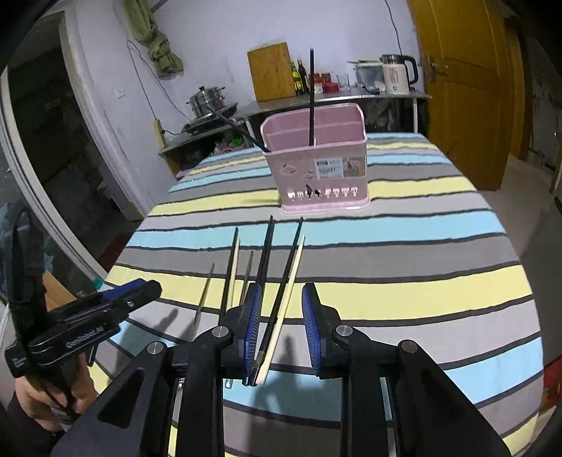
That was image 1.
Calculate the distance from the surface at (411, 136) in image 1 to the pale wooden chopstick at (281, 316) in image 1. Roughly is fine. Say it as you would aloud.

Fifty-nine centimetres

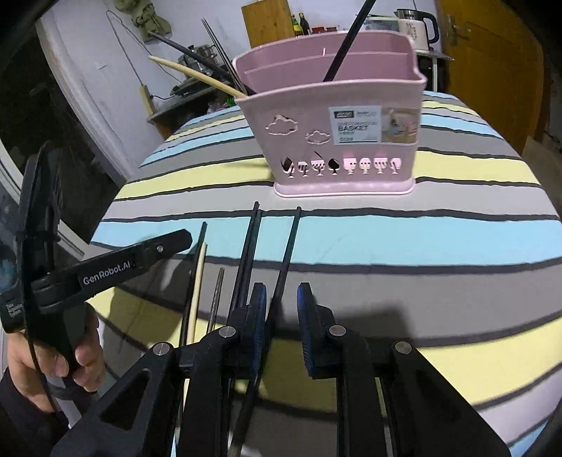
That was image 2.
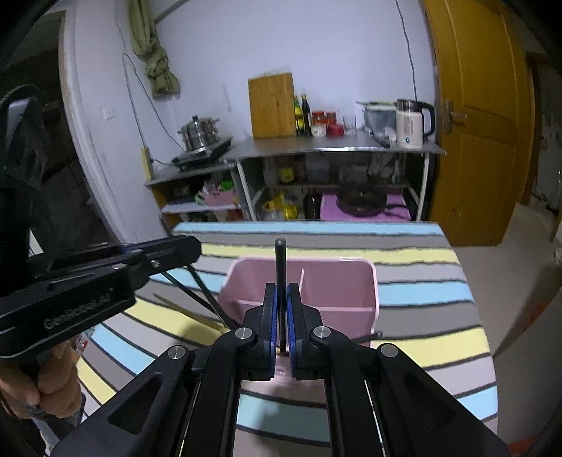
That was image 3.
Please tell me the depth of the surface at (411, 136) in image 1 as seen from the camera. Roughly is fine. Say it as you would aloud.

Forty-eight centimetres

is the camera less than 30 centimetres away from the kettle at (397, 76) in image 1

Nope

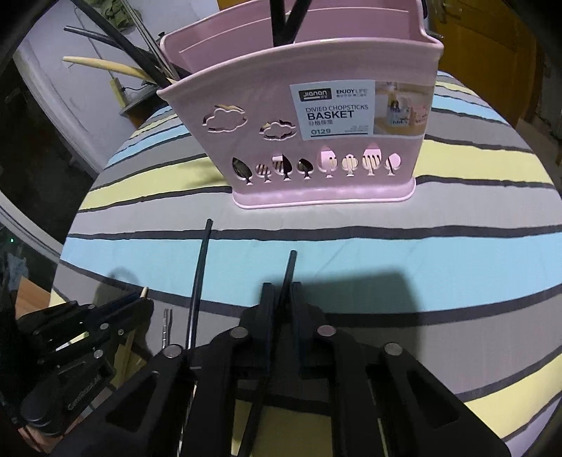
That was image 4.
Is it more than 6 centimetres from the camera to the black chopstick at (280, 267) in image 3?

Yep

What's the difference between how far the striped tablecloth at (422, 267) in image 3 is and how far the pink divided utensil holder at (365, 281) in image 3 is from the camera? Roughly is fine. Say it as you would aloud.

Thirteen centimetres

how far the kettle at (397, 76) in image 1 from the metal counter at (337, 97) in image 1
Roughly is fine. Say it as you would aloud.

Thirty-seven centimetres

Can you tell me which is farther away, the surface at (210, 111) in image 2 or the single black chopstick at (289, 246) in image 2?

The surface at (210, 111) in image 2

